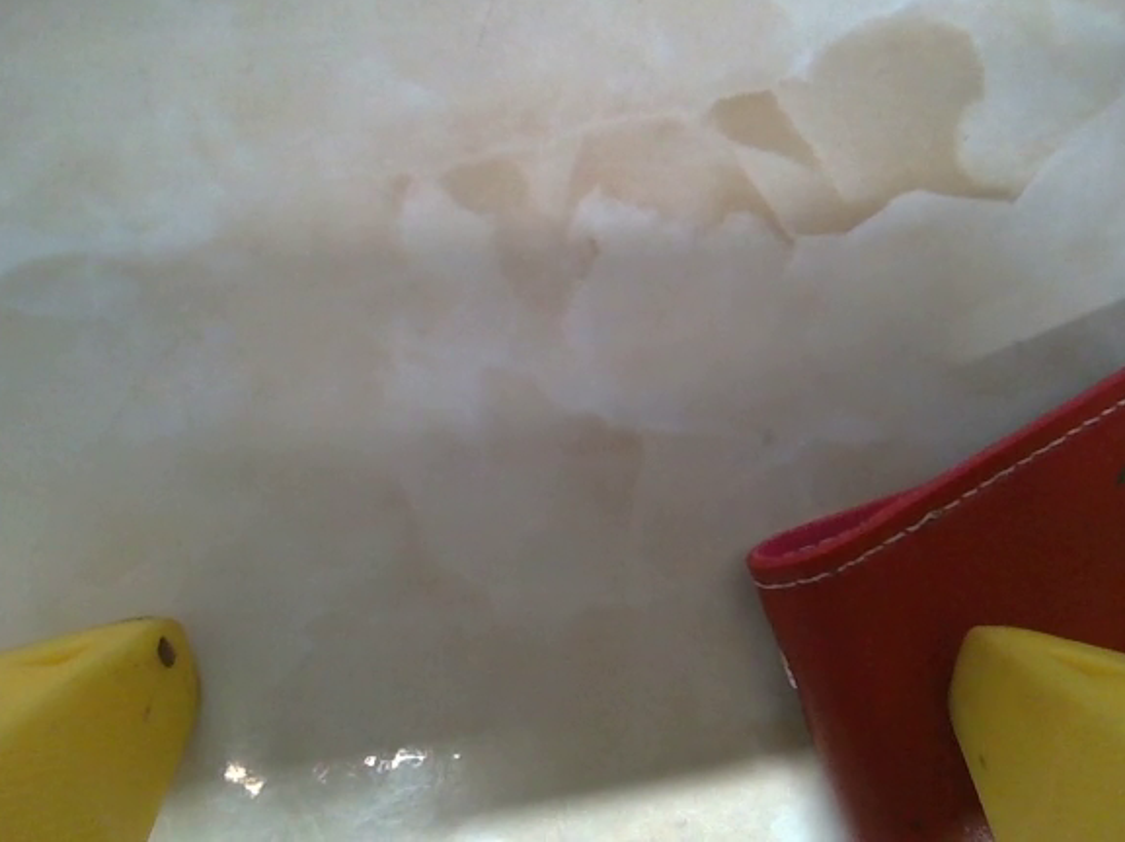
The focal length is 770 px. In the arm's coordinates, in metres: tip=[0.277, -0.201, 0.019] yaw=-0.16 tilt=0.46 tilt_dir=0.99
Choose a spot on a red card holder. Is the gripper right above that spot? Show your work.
Red card holder: pixel (1067, 531)
Spot straight below the gripper: (560, 636)
Offset right in the image: about 0.063 m
Offset up in the image: about 0.015 m
Image right, in the arm's axes = (cos(yaw), sin(yaw)) = (cos(-0.16), sin(-0.16)) = (0.987, -0.159)
Image up, in the arm's axes = (-sin(yaw), cos(yaw)) = (0.159, 0.987)
Move = offset right * image right + offset up * image up = 0.063 * (0.987, -0.159) + 0.015 * (0.159, 0.987) = (0.065, 0.005) m
New position = tip + move = (0.277, -0.201) + (0.065, 0.005) = (0.342, -0.196) m
Length of the move = sqrt(0.065^2 + 0.005^2) = 0.065 m
Lined up (within 0.02 m)? 0.065 >= 0.02, so no
